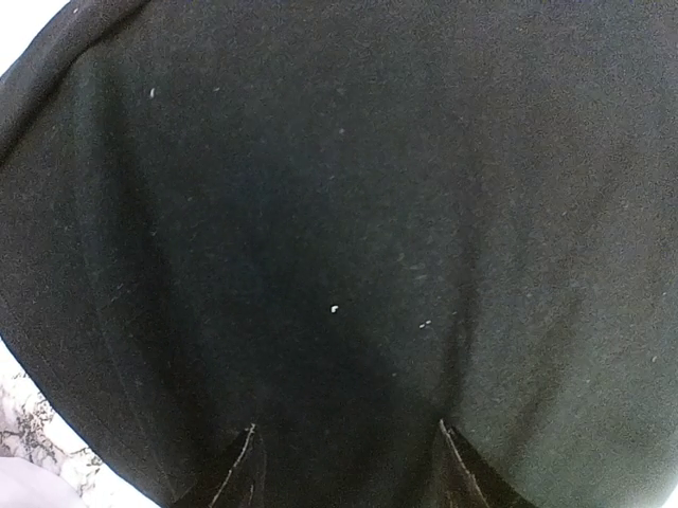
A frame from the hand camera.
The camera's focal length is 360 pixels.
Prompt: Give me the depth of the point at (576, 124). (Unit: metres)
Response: approx. 0.130 metres

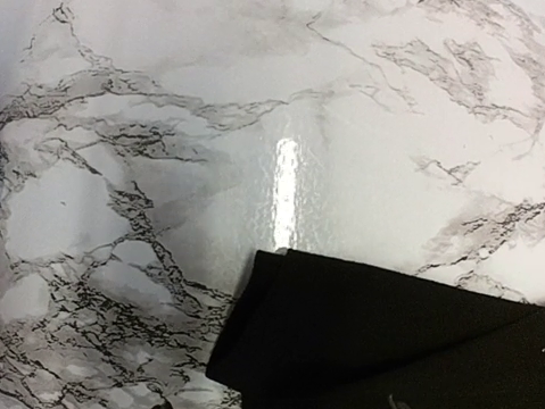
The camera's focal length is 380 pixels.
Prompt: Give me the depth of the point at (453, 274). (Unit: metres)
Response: approx. 0.160 metres

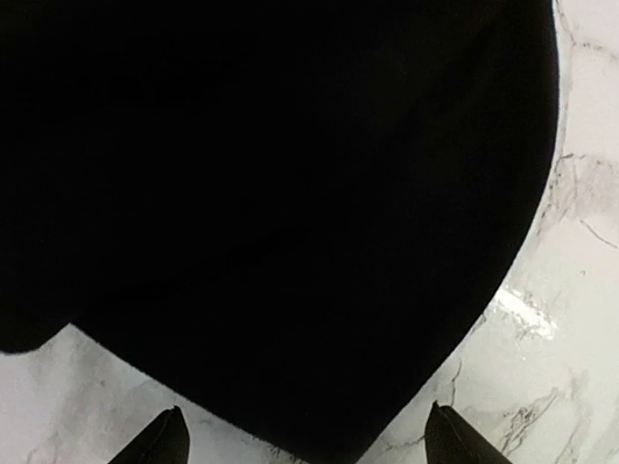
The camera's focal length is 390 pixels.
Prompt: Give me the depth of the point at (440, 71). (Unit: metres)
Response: approx. 0.099 metres

